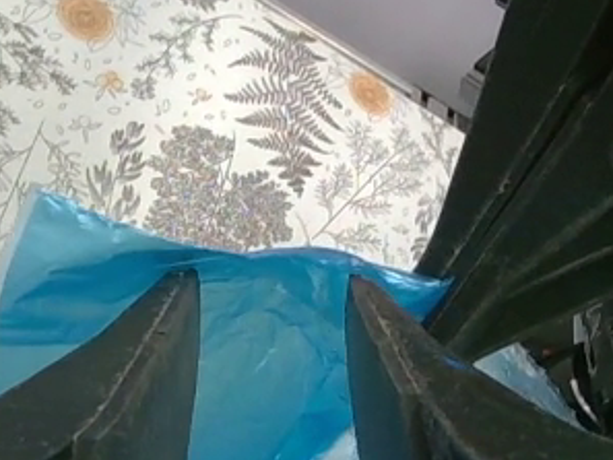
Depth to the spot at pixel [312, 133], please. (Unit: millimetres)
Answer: 605 mm.
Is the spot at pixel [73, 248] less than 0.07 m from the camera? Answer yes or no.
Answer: No.
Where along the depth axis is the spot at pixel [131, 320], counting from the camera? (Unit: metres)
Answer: 0.114 m.
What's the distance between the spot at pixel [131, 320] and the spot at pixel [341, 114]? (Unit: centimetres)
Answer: 53.0 cm.
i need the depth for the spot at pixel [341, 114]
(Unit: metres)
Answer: 0.631 m.
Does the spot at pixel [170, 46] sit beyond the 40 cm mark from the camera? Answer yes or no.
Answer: Yes.
